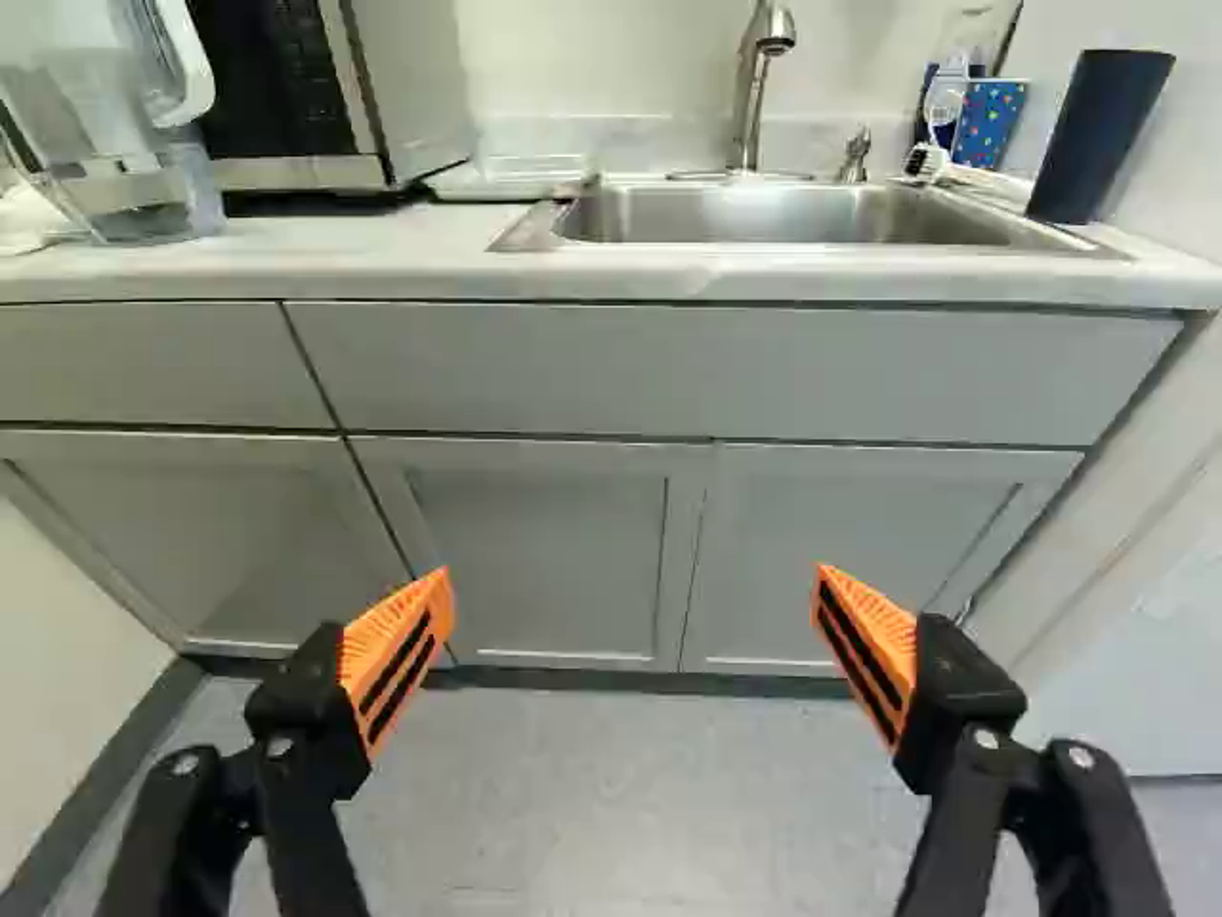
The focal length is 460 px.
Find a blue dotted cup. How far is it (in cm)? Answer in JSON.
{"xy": [995, 104], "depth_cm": 66.8}
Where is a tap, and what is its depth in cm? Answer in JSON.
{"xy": [770, 37], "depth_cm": 53.8}
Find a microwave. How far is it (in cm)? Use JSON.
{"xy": [340, 94], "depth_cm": 50.6}
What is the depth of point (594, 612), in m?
0.781
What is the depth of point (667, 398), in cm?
50.6
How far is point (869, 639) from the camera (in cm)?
13.6
